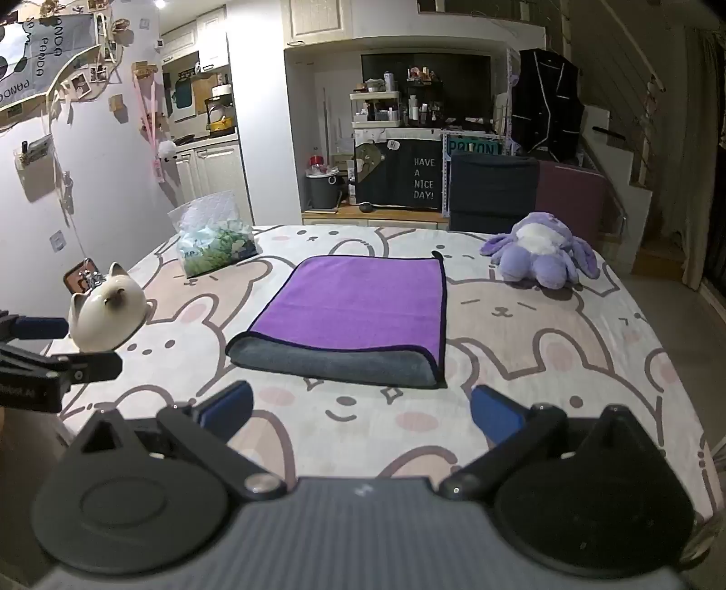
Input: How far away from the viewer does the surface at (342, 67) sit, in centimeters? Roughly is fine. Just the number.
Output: 213
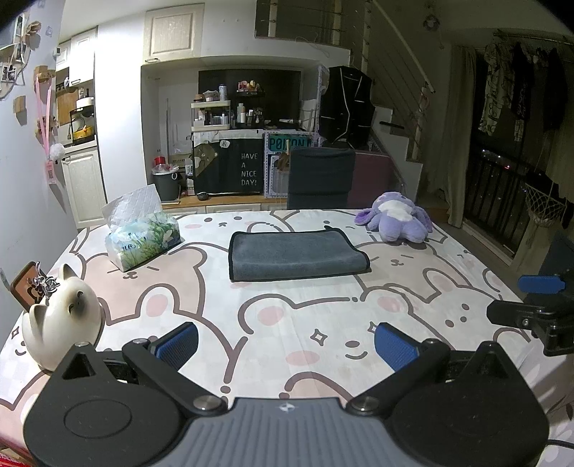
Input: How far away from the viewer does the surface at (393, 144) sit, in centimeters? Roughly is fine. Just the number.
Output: 222
